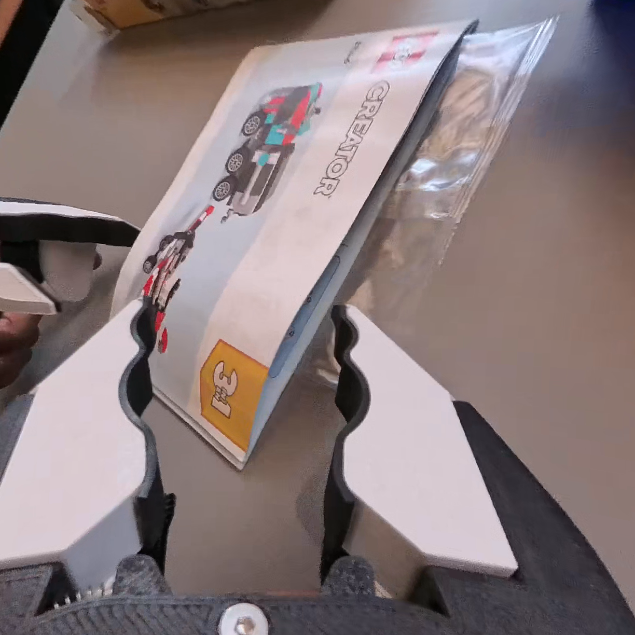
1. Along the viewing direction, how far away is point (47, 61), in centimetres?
Roughly 46.4 centimetres from the viewpoint.
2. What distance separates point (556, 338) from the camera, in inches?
Somewhere near 5.2 inches.
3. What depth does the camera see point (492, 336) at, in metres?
Depth: 0.141 metres.
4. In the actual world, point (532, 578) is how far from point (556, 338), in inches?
About 3.3 inches, straight-line.
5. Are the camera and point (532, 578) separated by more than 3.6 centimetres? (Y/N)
Y
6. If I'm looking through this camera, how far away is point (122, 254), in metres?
Looks like 0.258 metres.
